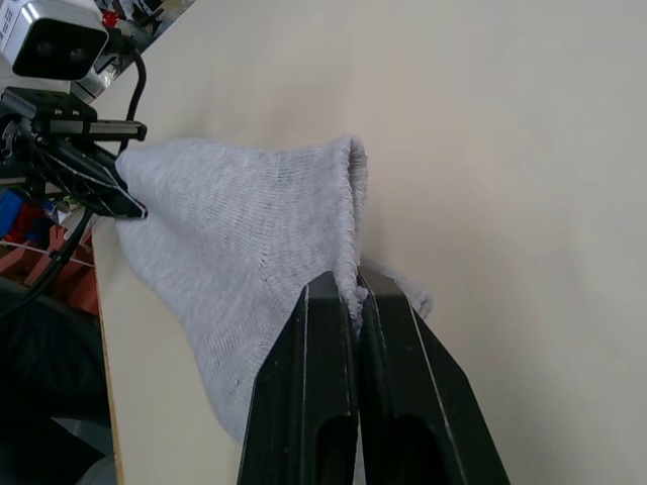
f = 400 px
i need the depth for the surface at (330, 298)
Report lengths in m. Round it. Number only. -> 0.08
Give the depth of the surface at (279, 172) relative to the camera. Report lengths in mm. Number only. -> 125
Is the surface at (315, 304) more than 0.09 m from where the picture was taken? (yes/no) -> No.
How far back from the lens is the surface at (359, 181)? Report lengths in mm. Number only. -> 107
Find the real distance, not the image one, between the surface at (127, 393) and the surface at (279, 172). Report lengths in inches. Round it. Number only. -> 7
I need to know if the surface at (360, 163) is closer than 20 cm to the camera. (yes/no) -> Yes.
